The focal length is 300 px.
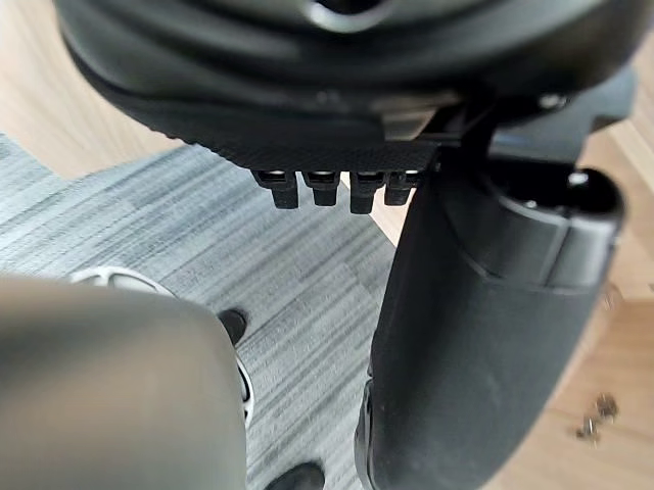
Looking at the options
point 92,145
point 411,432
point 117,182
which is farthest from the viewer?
point 117,182

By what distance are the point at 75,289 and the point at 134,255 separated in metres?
0.516

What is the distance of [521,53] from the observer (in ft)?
0.131

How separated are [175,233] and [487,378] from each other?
2.057 feet

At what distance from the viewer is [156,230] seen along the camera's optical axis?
0.570m

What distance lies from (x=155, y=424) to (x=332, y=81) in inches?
6.99

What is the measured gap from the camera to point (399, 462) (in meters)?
0.067

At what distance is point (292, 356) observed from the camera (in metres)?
0.598

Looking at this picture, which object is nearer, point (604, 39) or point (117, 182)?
point (604, 39)

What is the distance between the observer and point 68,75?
0.338m

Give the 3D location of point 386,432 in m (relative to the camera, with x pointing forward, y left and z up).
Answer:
(0.068, -0.010, -0.039)

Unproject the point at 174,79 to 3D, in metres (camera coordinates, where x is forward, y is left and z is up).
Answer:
(0.046, 0.025, 0.027)

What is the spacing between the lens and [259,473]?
21.44 inches

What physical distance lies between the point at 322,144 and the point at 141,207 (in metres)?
0.631

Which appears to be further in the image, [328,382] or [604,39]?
[328,382]

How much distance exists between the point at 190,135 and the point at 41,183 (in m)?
0.693

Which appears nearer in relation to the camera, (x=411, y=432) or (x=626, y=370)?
(x=411, y=432)

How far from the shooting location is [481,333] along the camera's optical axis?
0.051 metres

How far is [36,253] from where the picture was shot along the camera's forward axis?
0.511m

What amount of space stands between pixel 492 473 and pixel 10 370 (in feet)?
0.335

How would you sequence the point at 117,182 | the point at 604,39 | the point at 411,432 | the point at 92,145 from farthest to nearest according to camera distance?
the point at 117,182
the point at 92,145
the point at 411,432
the point at 604,39

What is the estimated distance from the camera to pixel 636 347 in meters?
0.587

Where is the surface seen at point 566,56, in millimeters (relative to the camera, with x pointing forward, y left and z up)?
(40, -30, 27)
